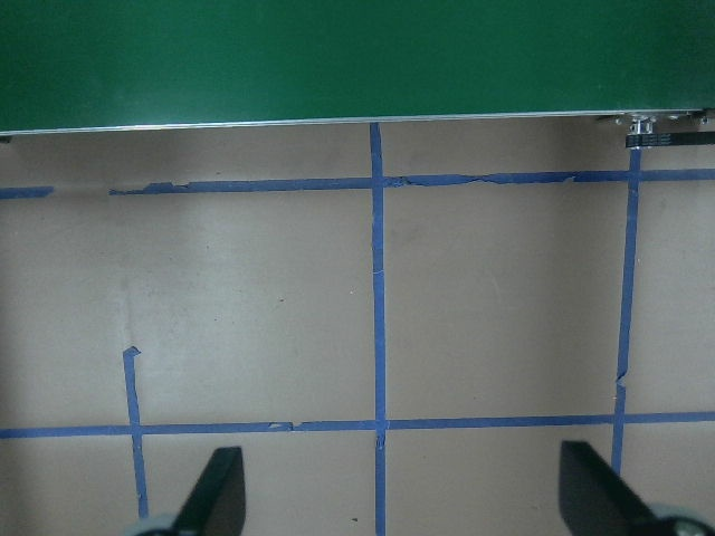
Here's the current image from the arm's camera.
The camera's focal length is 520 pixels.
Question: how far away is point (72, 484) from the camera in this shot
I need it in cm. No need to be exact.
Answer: 53

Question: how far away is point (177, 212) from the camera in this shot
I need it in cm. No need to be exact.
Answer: 49

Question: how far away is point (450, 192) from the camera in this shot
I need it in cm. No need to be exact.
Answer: 48

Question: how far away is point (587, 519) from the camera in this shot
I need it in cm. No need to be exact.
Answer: 13

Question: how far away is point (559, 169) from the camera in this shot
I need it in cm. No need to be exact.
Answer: 48

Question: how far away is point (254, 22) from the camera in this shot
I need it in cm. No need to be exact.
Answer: 39

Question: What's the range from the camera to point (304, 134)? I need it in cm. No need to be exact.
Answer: 47

